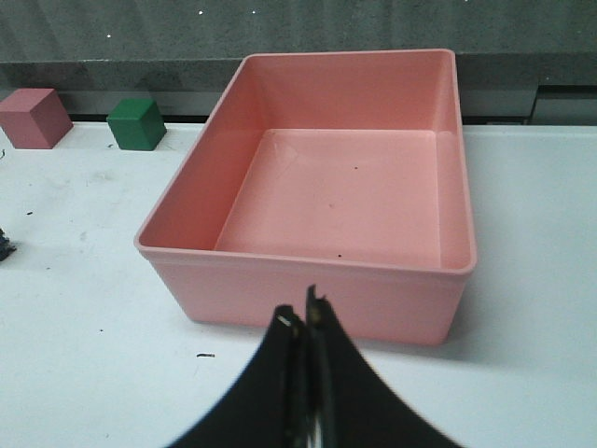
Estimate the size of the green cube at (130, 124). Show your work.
True size ≈ 6.9 cm
Edge pixels: (108, 124), (163, 124)
Size in the image = 163 - 108 = 55 px
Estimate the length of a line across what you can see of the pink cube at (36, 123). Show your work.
True size ≈ 8.0 cm
Edge pixels: (36, 89), (36, 147)
Size in the image = 147 - 89 = 58 px
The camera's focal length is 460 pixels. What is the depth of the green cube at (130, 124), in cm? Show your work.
Depth = focal length * true size / size in the image = 460 * 6.9 / 55 = 57.7 cm
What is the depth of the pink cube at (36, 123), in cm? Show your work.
Depth = focal length * true size / size in the image = 460 * 8.0 / 58 = 63.4 cm
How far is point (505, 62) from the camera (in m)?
0.513
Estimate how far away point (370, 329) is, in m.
0.356
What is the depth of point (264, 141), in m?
0.591
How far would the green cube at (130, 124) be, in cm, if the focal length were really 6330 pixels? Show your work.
Depth = focal length * true size / size in the image = 6330 * 6.9 / 55 = 794.1 cm
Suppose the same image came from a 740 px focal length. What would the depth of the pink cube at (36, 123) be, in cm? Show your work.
Depth = focal length * true size / size in the image = 740 * 8.0 / 58 = 102.1 cm
